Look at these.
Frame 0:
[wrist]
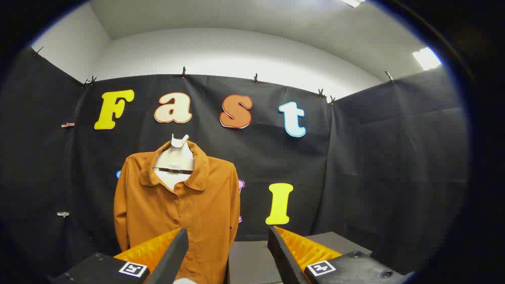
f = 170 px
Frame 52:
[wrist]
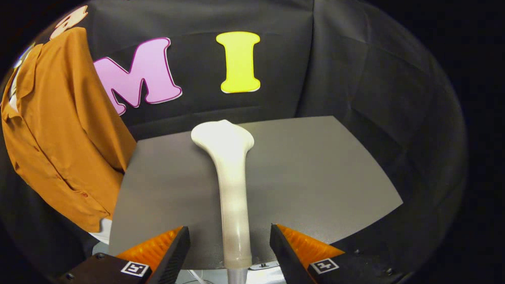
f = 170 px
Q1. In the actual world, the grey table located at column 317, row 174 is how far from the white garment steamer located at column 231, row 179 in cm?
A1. 15.6 centimetres

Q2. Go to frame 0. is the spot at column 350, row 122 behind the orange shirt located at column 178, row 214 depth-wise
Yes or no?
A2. Yes

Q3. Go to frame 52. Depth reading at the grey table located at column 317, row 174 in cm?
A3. 27.1 centimetres

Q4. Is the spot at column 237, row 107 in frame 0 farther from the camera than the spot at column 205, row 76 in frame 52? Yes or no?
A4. Yes

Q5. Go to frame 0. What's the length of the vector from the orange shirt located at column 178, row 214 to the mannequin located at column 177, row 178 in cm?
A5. 13.6 centimetres

